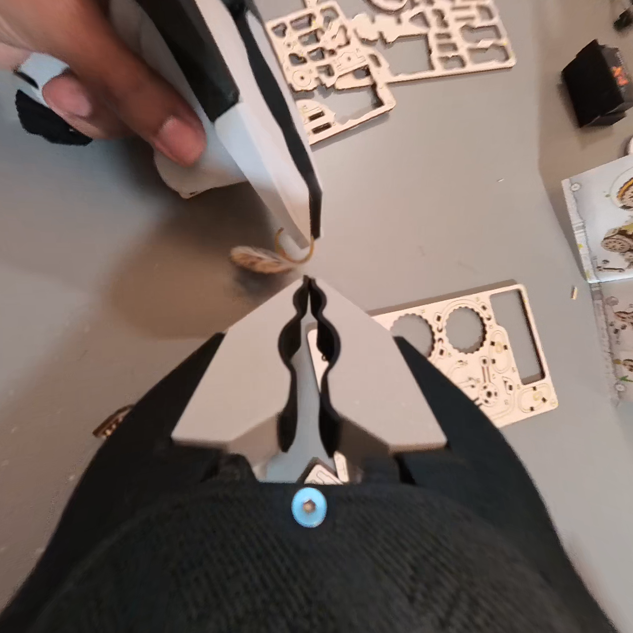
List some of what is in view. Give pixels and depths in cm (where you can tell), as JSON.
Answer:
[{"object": "grey table", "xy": [75, 296], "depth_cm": 15.7}, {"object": "open instruction booklet", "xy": [623, 220], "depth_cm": 20.8}, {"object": "punched-out part sheet", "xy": [491, 364], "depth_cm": 20.7}, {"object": "thin wooden ring", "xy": [294, 254]}, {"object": "small toothed gear", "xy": [113, 422]}]

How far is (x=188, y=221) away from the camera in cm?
17.4

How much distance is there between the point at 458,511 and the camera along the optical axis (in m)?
0.052

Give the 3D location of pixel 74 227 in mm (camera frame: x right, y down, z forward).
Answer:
(-137, -51, 160)

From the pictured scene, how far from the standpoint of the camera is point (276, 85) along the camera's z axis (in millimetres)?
127

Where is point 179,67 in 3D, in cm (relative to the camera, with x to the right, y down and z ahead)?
(-5.0, -9.1, 10.1)

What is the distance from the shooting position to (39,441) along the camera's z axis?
14.7 centimetres

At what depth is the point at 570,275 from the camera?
233 millimetres

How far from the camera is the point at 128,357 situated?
0.525 feet

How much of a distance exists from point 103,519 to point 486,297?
22.9 centimetres

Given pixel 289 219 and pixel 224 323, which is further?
pixel 224 323

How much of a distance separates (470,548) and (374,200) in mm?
196

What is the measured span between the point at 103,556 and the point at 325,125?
9.12 inches

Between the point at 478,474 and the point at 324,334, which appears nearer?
the point at 478,474

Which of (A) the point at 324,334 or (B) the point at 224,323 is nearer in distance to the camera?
(A) the point at 324,334

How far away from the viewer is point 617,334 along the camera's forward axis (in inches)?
8.82

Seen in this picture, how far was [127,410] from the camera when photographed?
0.143 meters

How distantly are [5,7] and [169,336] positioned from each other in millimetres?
136
